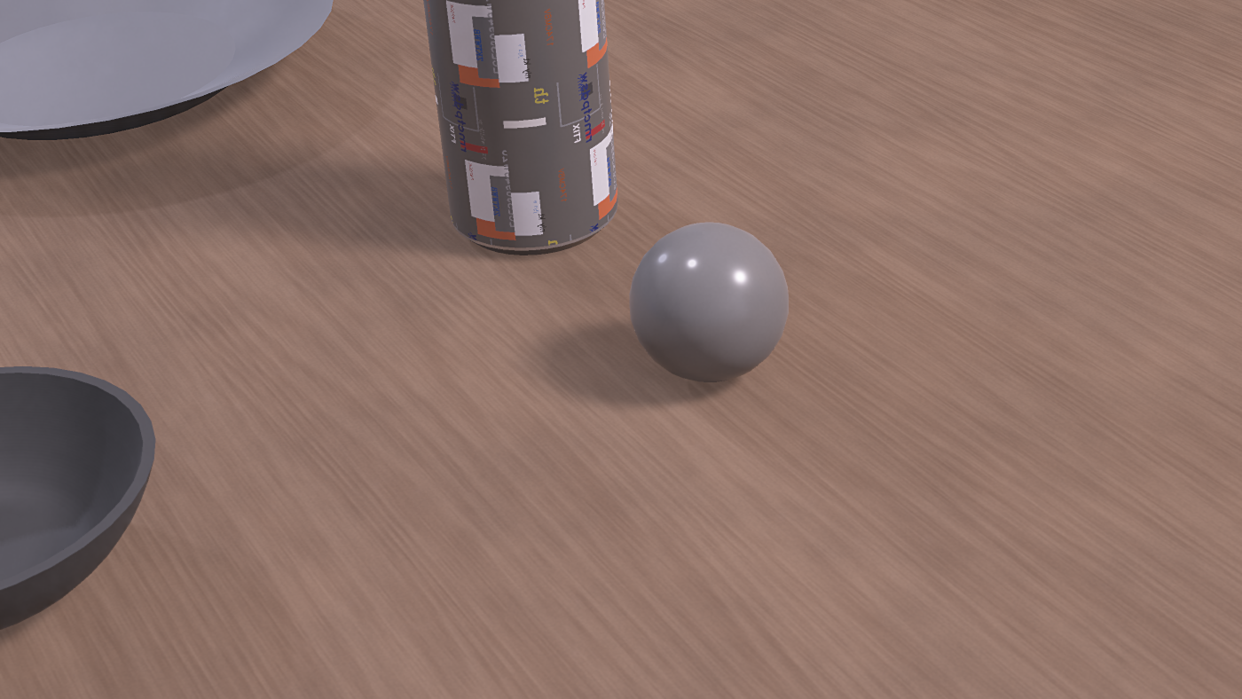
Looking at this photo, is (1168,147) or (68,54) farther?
(68,54)

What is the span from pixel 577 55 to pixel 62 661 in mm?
223

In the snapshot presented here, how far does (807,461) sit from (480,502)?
0.083 m

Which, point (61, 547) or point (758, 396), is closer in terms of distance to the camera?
point (61, 547)

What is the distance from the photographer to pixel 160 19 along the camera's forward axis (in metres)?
0.725

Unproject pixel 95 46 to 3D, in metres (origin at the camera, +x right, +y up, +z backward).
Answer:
(-0.206, 0.119, -0.705)

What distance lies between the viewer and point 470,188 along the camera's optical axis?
542 millimetres

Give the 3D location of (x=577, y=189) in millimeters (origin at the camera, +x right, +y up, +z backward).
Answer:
(-13, 48, -542)

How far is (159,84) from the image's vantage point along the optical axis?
2.197 feet

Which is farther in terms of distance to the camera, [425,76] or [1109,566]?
[425,76]

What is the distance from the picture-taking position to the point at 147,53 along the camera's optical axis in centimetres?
69.5

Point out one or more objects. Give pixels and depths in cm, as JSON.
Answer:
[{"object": "ball", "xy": [709, 302], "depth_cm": 46.1}]

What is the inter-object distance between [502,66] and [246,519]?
15.2 cm

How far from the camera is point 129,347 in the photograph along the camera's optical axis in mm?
522

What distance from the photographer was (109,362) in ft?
1.691

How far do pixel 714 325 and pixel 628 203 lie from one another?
125mm

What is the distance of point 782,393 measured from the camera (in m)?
0.482

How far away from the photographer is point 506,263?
550mm
